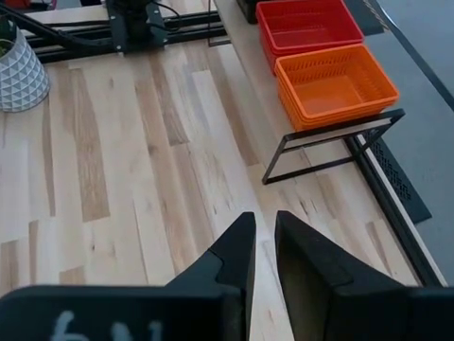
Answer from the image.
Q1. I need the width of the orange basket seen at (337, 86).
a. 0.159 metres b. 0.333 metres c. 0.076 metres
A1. a

